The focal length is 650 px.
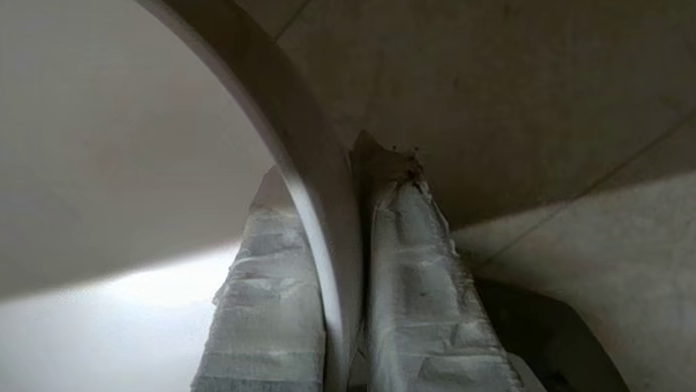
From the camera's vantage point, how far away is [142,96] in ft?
0.450

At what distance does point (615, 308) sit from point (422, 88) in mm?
309

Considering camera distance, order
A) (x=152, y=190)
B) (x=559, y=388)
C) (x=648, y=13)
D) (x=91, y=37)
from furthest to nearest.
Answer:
(x=648, y=13) → (x=559, y=388) → (x=152, y=190) → (x=91, y=37)

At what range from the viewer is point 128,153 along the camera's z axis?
5.70 inches

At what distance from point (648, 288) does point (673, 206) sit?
0.091 meters

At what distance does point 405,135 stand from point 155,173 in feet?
1.899

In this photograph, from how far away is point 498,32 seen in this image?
0.653 m

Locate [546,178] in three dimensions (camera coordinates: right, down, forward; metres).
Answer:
(0.201, -0.017, 0.682)

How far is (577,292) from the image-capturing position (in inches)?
28.00

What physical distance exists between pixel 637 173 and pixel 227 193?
23.28 inches

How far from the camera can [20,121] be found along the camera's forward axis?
13.7cm

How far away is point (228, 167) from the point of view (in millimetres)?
145

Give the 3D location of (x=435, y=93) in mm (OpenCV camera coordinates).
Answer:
(89, -107, 689)

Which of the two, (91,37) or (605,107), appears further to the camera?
(605,107)

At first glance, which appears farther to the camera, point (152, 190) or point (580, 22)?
point (580, 22)

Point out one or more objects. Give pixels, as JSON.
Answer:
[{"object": "dish", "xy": [23, 191]}]

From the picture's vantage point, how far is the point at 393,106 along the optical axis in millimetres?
708

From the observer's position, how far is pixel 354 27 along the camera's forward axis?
2.280ft
